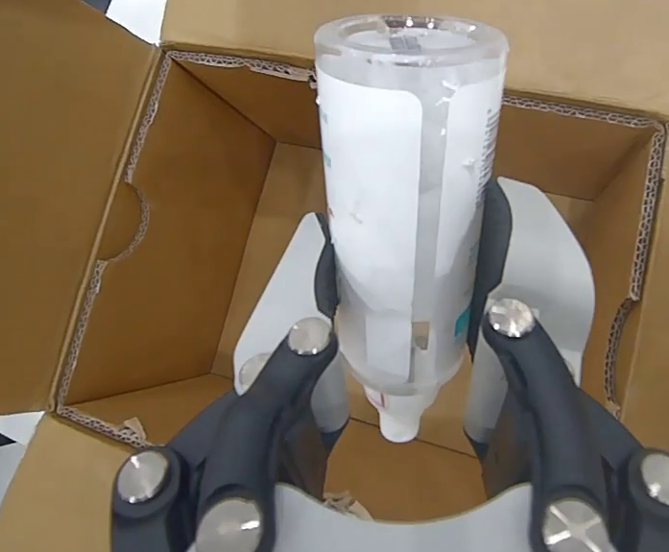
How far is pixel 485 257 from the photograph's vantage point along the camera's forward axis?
100 mm

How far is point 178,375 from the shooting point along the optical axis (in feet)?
1.31

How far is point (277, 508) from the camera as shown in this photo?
6.9 centimetres

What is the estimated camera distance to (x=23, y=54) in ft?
0.81

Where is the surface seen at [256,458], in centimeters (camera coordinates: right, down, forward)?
(-1.1, 2.6, 7.3)

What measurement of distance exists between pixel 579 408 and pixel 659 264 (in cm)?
17.3

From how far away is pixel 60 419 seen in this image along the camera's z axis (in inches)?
12.09

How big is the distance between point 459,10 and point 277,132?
0.21 metres

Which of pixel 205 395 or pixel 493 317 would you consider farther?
pixel 205 395

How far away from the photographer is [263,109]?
0.35 metres

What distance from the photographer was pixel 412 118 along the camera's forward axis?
0.08 metres

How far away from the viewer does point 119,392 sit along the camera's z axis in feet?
1.15

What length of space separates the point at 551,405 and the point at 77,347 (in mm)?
301

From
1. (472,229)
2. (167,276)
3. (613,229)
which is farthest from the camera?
(167,276)

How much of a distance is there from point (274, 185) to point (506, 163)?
0.21 m

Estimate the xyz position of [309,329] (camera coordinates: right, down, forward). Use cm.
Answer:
(-0.5, 1.1, 9.2)

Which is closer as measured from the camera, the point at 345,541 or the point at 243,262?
the point at 345,541
